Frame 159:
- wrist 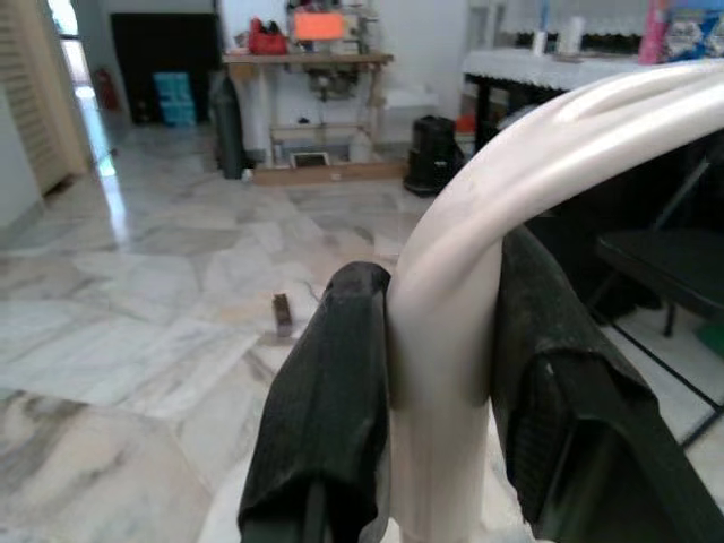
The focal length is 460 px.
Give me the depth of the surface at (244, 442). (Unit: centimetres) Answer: approximately 105.2 centimeters
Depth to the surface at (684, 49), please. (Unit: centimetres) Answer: approximately 137.0 centimeters
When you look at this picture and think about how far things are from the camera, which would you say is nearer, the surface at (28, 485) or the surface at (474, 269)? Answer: the surface at (474, 269)
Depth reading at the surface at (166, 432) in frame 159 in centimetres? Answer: approximately 107.7 centimeters
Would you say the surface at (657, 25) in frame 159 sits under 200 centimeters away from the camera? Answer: yes
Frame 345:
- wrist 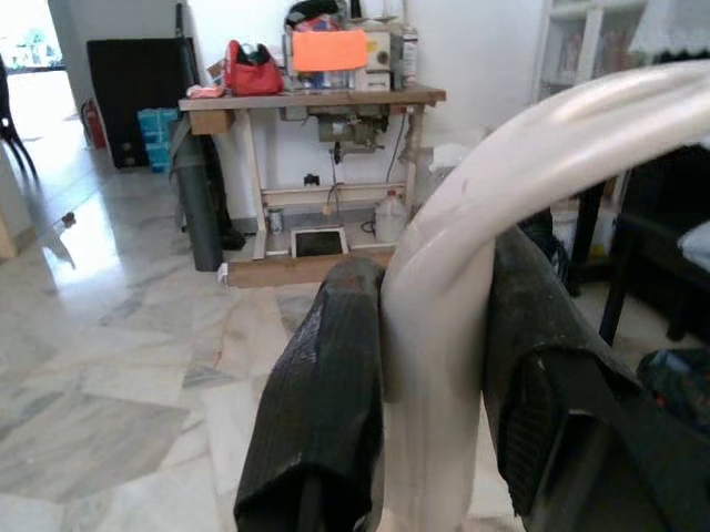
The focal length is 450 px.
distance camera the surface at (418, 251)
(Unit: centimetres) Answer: approximately 6.7 centimeters
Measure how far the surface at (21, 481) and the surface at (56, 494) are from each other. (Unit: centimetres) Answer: approximately 10.2 centimeters
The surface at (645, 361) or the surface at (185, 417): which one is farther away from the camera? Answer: the surface at (185, 417)
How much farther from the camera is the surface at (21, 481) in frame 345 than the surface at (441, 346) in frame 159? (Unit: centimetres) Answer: 93.0 centimeters
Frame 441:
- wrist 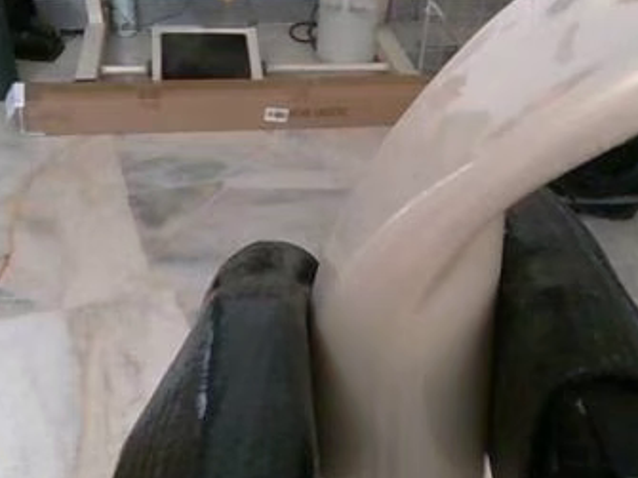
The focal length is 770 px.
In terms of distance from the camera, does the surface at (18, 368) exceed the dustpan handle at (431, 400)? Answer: yes
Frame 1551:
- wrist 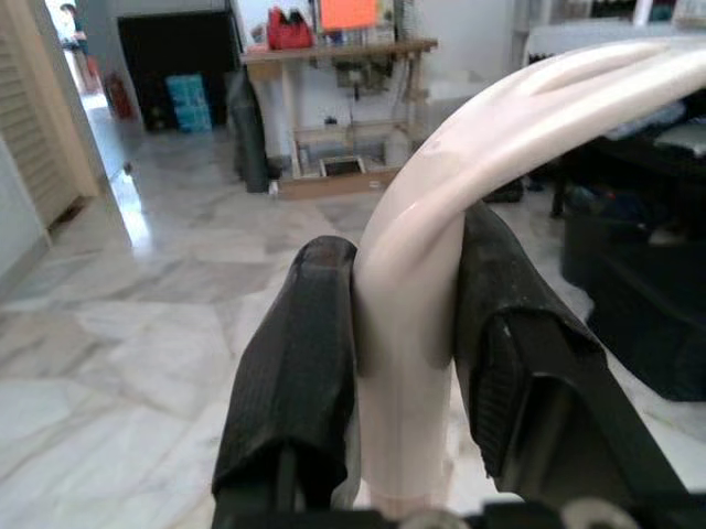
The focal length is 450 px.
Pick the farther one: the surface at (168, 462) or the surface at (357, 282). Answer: the surface at (168, 462)
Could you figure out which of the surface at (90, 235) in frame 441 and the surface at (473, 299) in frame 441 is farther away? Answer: the surface at (90, 235) in frame 441
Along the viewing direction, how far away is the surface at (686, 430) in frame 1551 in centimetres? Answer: approximately 94.5 centimeters
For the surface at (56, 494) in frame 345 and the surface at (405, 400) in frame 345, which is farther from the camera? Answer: the surface at (56, 494) in frame 345
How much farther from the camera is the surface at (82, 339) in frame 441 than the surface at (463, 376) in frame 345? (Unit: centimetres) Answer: 102.7 centimeters
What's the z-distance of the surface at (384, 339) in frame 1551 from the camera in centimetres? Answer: approximately 7.9 centimeters
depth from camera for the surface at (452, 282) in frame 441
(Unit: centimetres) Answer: approximately 6.9 centimeters
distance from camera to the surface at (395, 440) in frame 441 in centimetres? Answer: approximately 7.9 centimeters
